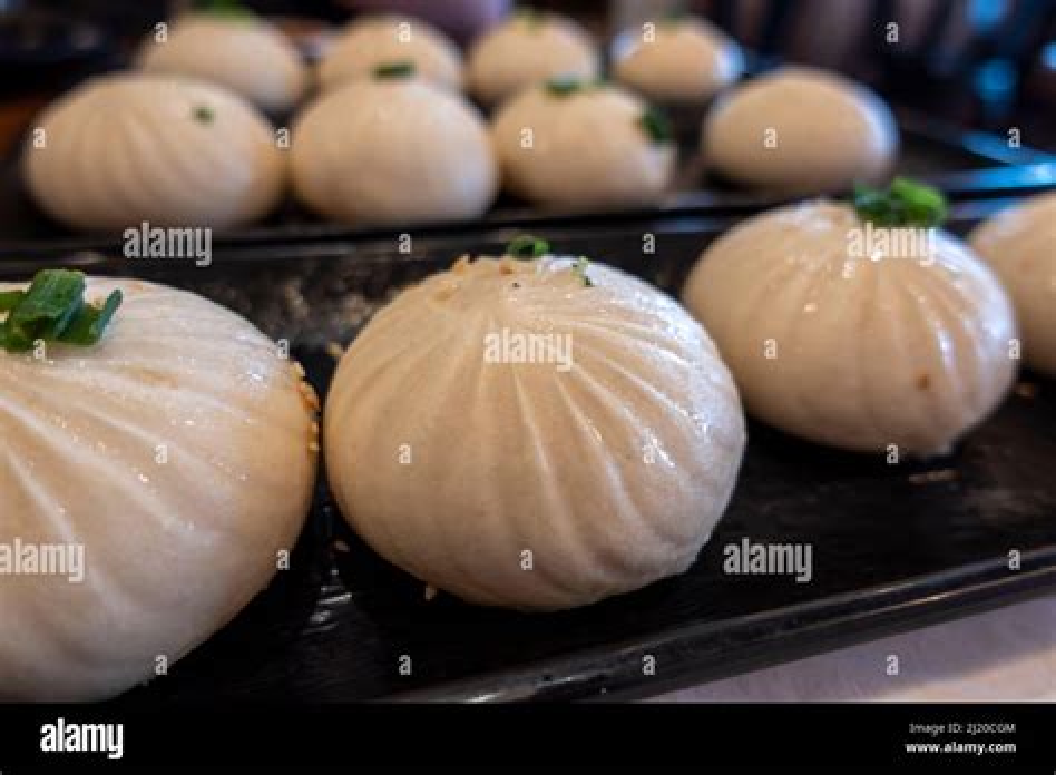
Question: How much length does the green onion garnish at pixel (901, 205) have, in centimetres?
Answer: 1.8 centimetres

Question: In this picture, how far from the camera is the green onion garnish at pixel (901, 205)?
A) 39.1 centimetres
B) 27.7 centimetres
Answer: B

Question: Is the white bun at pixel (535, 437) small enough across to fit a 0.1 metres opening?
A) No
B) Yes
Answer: B

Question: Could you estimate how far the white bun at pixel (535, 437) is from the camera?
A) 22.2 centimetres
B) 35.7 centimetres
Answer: A

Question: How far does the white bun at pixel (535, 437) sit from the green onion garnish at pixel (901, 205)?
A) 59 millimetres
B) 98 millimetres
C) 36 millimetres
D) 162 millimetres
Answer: B

